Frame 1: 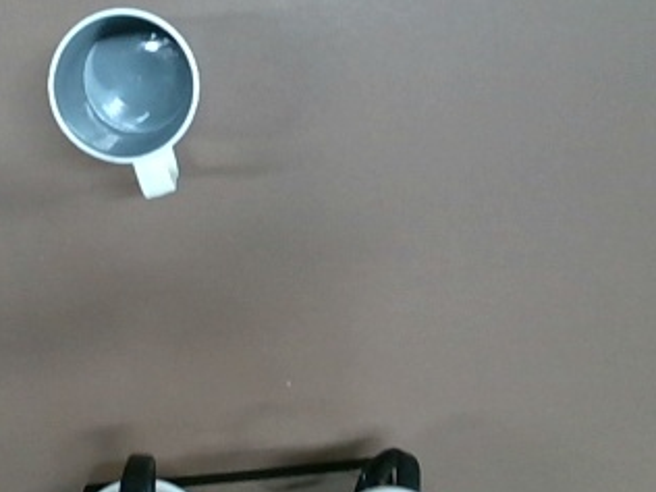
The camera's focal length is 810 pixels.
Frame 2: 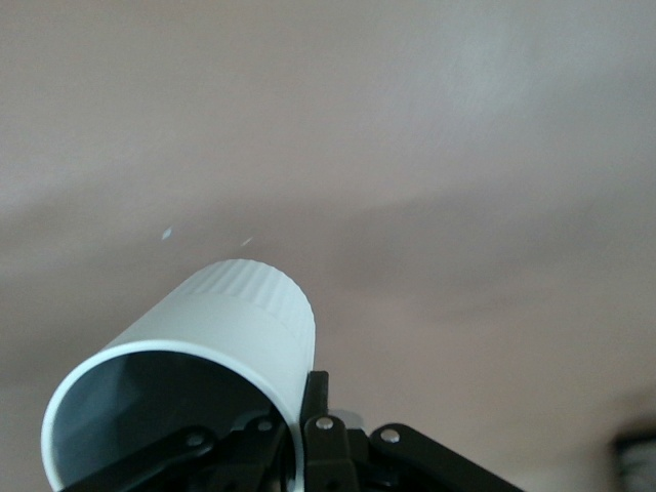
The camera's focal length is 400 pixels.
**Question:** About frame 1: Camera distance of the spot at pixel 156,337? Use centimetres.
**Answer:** roughly 55.3cm

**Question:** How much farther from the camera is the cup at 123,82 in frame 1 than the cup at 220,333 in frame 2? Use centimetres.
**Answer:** 37.4cm

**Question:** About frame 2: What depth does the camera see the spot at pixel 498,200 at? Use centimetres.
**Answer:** roughly 31.8cm

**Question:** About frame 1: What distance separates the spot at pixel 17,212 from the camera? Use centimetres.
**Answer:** roughly 51.9cm

